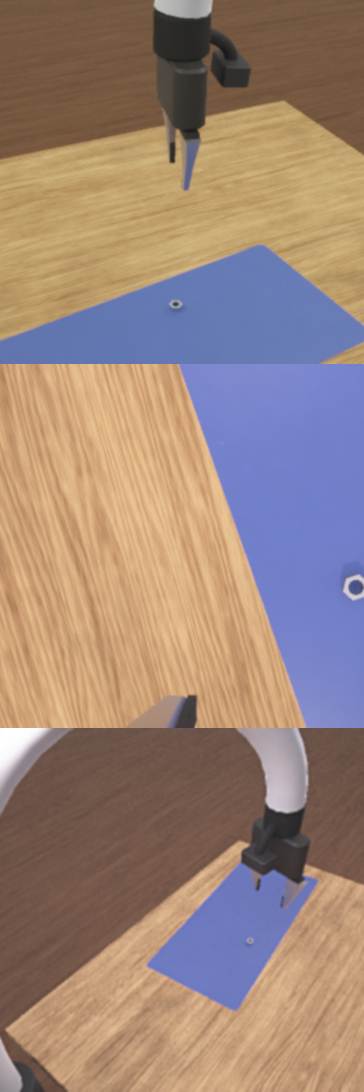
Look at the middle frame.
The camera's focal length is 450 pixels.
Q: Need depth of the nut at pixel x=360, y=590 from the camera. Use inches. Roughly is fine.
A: 9 in
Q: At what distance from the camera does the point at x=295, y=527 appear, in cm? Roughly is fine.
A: 24 cm
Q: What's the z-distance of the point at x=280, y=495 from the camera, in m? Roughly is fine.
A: 0.24 m
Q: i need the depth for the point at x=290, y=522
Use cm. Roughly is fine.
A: 24 cm
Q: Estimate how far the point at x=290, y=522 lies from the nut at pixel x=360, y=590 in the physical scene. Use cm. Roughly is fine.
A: 5 cm
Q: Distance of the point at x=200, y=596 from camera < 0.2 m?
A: No
